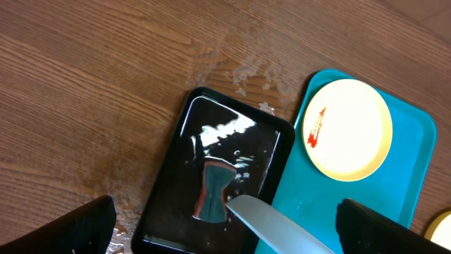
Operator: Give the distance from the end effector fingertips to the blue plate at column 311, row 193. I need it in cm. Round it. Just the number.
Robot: 38
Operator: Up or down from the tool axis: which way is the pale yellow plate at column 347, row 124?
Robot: down
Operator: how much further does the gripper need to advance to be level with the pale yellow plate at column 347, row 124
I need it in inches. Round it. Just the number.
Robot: 13
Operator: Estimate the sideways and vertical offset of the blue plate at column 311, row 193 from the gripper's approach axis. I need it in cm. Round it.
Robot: 16 to the right and 22 down
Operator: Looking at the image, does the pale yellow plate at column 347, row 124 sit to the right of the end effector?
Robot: Yes.
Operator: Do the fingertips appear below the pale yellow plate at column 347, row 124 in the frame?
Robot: Yes.
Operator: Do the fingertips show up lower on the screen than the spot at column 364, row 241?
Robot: No.
